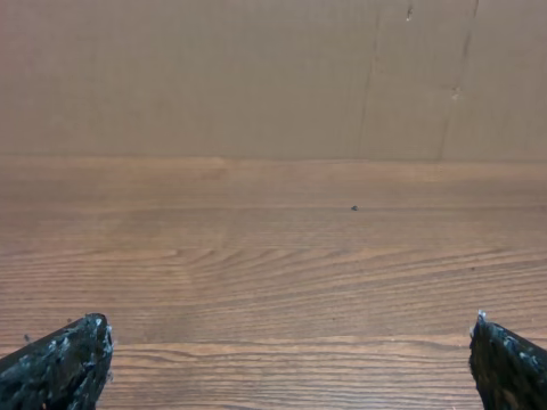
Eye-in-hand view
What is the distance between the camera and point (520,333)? 30.3 centimeters.
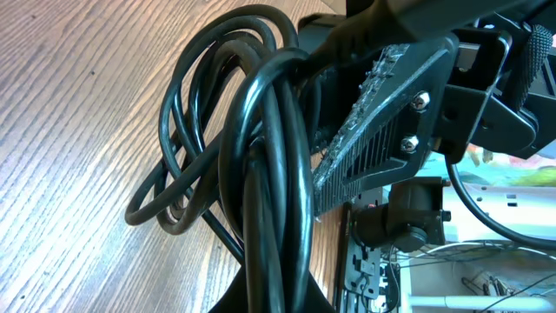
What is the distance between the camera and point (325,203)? 9.7 centimeters.
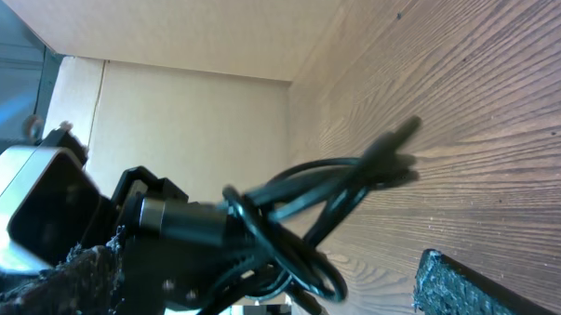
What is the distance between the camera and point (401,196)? 43.3 centimeters.
